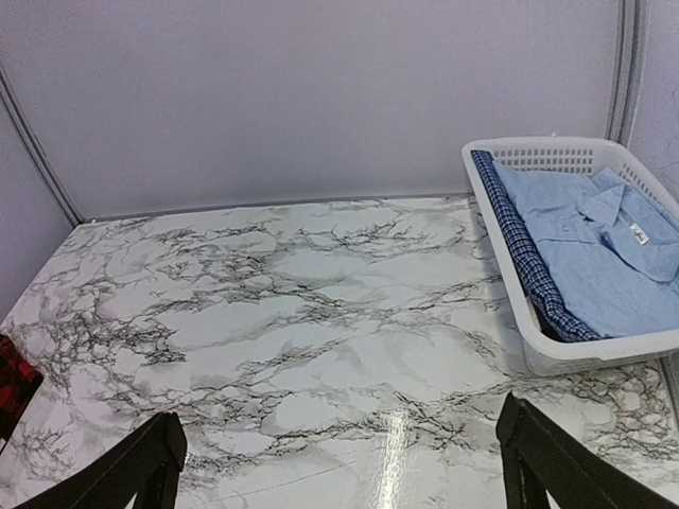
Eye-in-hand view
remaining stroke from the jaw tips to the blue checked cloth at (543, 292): 0.174 m
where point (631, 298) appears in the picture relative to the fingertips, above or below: above
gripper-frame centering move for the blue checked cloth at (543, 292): right by 0.185 m, then down by 0.067 m
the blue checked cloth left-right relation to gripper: right
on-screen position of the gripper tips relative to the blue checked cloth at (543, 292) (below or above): below
